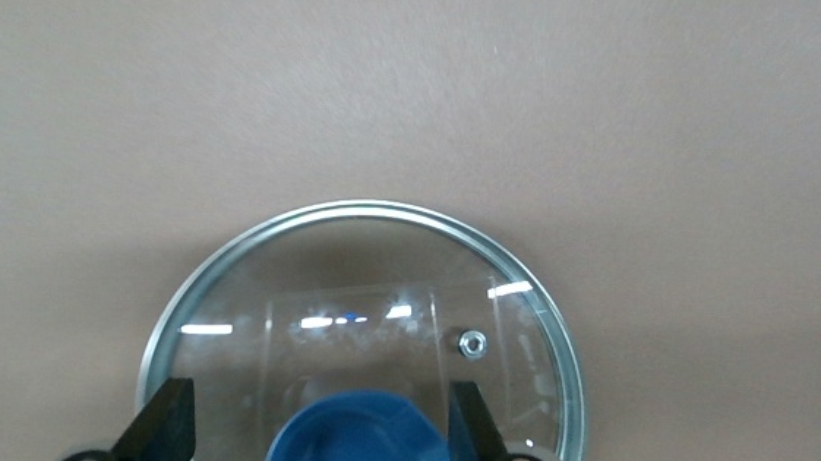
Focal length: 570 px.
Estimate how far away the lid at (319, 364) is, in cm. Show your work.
Actual size ≈ 16.6 cm
Endpoints: (137, 399), (561, 318)
Size in pixels = √((561 - 137)² + (399 - 318)²) = 432 px
Distance = focal length · actual size / size in pixels = 570 · 16.6 / 432 = 21.9 cm
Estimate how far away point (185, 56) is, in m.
0.215
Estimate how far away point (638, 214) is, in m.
0.218
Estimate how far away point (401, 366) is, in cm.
21.9
